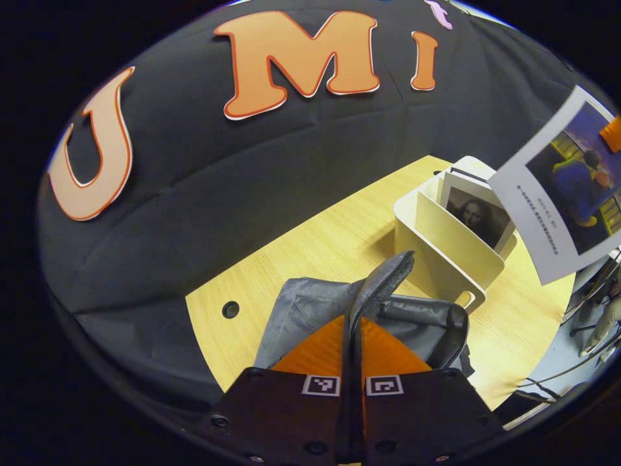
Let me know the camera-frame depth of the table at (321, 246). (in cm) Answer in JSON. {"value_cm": 56.1}
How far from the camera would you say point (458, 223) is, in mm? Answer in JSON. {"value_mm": 298}
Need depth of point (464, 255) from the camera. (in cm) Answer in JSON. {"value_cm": 32.4}
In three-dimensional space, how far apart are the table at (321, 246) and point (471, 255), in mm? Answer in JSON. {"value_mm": 374}
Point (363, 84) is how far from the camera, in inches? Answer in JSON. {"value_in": 14.4}
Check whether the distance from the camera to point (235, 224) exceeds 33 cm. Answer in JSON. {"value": true}
